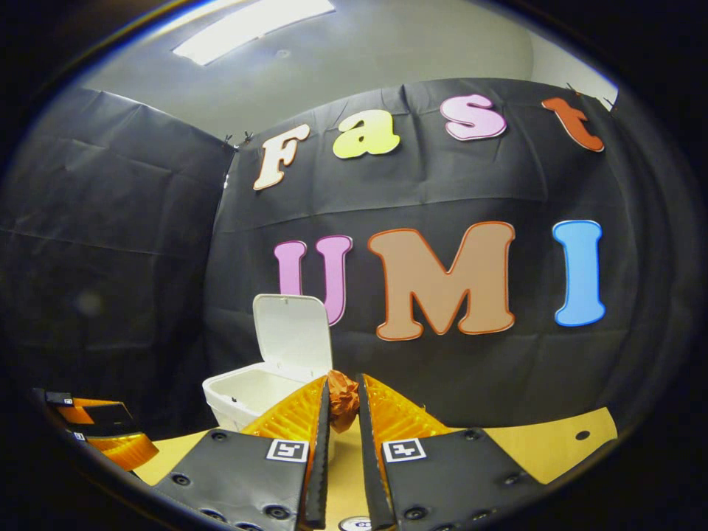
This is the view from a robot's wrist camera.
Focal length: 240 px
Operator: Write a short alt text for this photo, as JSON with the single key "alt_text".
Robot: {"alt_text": "Fisheye view of an orange and black gripper at a table, with colourful letters reading Fast UMI on a black backdrop"}
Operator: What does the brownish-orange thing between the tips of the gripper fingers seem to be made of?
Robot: It seems to be made of crumpled paper.
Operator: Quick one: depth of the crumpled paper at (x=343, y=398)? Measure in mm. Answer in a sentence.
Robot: The crumpled paper at (x=343, y=398) has a depth from the camera of 114 millimetres.
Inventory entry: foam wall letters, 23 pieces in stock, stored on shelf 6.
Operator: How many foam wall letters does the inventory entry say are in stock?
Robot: The entry says 23 pieces are in stock.
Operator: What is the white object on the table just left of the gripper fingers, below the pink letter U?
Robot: a small bin with its lid open
